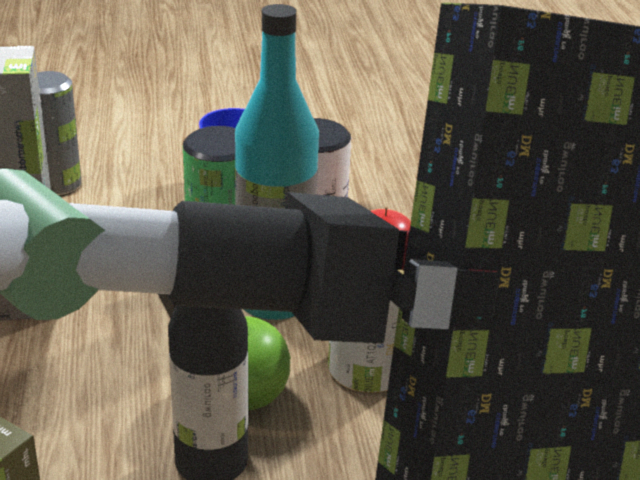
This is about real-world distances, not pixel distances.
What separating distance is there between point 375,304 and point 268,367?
383 mm

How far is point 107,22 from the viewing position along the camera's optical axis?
166.0cm

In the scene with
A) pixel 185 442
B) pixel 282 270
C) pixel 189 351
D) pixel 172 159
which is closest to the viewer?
pixel 282 270

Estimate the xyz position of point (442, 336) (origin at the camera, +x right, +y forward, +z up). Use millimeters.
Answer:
(63, 552, -49)

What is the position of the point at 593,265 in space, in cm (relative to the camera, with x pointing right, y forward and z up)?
(14.6, 57.6, -1.4)

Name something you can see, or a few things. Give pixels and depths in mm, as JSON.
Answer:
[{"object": "can", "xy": [60, 131], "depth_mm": 1181}]

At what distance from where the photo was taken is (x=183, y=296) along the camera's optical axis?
0.53 meters

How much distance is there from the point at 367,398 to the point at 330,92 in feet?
2.05

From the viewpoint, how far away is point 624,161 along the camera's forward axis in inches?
22.43

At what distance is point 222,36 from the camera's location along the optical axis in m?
1.63

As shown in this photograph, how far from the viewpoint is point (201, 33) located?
1.64 meters

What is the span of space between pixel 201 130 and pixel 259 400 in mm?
348

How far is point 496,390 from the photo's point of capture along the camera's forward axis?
56.5 cm

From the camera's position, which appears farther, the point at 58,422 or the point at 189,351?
the point at 58,422

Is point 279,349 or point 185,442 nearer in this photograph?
point 185,442

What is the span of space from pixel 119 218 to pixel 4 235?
0.07 meters

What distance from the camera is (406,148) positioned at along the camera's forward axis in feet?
4.44

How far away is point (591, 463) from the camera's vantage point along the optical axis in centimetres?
60.7
